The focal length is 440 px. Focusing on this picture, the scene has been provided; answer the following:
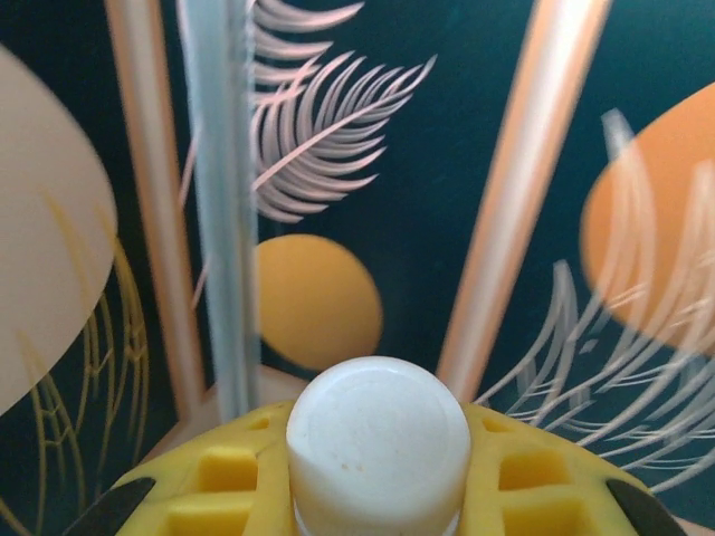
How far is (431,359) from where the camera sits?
0.46 m

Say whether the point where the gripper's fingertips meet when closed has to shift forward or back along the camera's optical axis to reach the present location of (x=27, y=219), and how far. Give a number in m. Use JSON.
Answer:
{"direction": "forward", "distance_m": 0.179}

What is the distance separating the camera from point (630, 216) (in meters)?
0.33

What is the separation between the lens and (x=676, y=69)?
0.912 ft

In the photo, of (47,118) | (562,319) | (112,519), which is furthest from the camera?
(562,319)

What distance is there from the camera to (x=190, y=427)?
51.8 centimetres

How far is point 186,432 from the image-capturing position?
0.51 meters

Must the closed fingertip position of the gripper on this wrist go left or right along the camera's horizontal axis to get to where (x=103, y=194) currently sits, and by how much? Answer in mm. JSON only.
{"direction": "left", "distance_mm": 185}

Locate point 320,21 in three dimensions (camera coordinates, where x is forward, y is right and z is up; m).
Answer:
(0.343, -0.028, 0.195)

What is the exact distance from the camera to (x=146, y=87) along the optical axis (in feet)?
1.08

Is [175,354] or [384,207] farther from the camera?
[175,354]

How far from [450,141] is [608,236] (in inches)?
5.62

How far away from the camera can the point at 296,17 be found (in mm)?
348

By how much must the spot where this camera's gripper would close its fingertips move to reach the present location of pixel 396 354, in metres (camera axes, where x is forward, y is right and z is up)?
(0.382, 0.042, -0.056)

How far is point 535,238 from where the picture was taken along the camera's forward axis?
36.2cm

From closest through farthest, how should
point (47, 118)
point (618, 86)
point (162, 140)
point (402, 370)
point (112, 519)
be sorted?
point (112, 519) < point (402, 370) < point (47, 118) < point (618, 86) < point (162, 140)

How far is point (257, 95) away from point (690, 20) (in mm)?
316

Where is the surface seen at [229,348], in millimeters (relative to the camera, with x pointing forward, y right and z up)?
(523, -149, -93)

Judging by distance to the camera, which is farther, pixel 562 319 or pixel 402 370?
pixel 562 319

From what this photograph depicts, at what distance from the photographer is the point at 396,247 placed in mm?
414

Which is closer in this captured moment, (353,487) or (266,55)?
(353,487)

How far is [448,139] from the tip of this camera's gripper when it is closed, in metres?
0.30

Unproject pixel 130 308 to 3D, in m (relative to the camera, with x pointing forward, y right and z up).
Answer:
(0.376, -0.192, -0.033)

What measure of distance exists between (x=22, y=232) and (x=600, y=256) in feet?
1.34

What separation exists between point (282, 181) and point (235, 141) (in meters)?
0.06

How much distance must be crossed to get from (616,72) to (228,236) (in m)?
0.35

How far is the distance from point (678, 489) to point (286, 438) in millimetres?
59
